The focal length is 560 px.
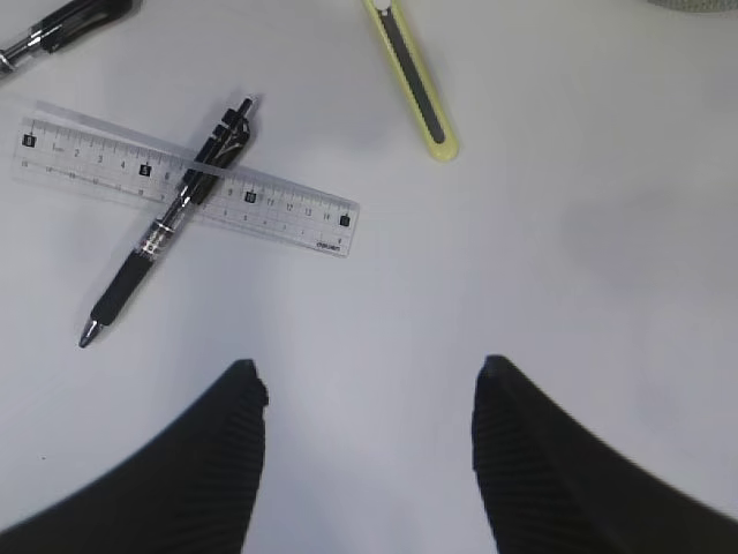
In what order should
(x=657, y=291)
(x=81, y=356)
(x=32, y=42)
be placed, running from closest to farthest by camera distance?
1. (x=32, y=42)
2. (x=81, y=356)
3. (x=657, y=291)

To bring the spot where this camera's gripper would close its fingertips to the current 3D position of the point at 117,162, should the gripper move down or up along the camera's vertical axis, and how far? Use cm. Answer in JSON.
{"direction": "up", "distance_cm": 6.9}

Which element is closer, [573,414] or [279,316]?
[279,316]

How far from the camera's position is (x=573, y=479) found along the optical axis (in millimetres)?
75

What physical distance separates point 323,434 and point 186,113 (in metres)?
0.182

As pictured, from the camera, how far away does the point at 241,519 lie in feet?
0.329

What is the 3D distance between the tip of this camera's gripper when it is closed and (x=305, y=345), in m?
0.186

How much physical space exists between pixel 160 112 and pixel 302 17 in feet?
0.280

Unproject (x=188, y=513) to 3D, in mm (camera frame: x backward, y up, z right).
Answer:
(-71, -32, -23)

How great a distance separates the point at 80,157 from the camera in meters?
0.265

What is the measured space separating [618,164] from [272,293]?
20.1 cm

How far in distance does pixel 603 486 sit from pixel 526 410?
0.069 ft

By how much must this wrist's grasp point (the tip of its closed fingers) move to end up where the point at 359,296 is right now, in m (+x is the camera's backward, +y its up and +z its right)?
(-0.182, 0.004, -0.005)

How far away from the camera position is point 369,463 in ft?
1.024

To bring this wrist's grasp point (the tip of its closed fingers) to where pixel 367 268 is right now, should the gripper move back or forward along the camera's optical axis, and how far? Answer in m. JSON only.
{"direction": "forward", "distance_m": 0.181}

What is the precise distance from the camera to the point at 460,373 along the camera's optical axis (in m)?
0.314

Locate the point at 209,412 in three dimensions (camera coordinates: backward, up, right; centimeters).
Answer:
(-9.2, -2.5, -2.6)

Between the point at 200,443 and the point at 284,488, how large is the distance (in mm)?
246

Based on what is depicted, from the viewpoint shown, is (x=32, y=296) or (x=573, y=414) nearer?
(x=32, y=296)

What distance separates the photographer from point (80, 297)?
286 mm

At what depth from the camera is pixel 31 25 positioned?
0.879 ft

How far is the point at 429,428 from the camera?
1.031 feet

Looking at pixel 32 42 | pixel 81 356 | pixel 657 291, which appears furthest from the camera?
pixel 657 291

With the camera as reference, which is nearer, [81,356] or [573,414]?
[81,356]

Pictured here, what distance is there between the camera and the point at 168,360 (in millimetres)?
294

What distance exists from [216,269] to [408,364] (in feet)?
0.376

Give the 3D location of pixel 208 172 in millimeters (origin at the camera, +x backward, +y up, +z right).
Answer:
(-278, 41, -80)
